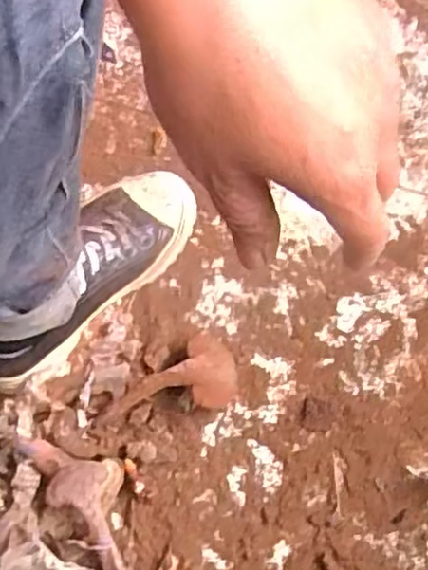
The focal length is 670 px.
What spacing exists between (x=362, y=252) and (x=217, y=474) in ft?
1.198

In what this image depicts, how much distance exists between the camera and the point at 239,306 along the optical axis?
59.8 centimetres

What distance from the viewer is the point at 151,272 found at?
0.604m

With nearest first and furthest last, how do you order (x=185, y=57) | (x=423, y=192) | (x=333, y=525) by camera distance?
(x=185, y=57) → (x=333, y=525) → (x=423, y=192)

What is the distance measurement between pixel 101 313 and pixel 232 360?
12.5cm

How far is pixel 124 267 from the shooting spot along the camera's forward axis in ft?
1.876

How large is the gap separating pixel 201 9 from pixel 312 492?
0.458m

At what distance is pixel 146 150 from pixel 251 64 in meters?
0.484

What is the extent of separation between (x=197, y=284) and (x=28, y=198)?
0.275 m

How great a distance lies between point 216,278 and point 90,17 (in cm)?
31.6

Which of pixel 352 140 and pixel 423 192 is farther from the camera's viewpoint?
pixel 423 192

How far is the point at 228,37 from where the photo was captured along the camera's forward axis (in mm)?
175

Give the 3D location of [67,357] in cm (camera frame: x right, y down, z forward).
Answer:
(-12.6, 6.5, 60.9)

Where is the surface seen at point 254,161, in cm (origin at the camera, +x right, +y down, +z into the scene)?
(1.3, -3.7, 20.2)

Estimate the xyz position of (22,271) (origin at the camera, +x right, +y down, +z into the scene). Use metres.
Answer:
(-0.122, -0.008, 0.458)

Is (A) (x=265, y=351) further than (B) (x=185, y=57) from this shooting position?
Yes

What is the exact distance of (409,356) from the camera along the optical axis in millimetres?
561

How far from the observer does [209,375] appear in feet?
1.811

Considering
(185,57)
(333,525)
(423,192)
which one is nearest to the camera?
(185,57)

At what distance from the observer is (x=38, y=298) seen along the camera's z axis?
1.611 feet

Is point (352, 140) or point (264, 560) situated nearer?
point (352, 140)

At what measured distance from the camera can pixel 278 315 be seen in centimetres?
58.9

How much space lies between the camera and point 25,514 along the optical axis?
54.4 cm
